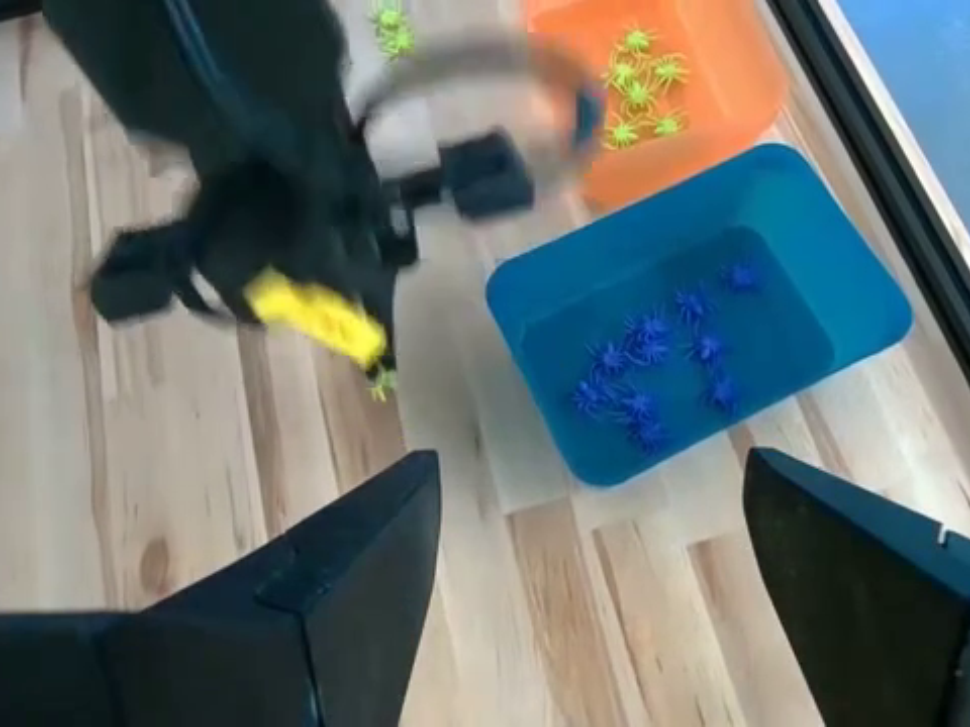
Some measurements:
Prompt: Is the orange bin near 722,63 located at a straight-line distance of at most 930 mm from the gripper's fingertips? (yes/no)
Response: Yes

Prompt: Is the blue bin near 750,215 located at a straight-line distance of at most 200 mm from the gripper's fingertips? (yes/no)
Response: No

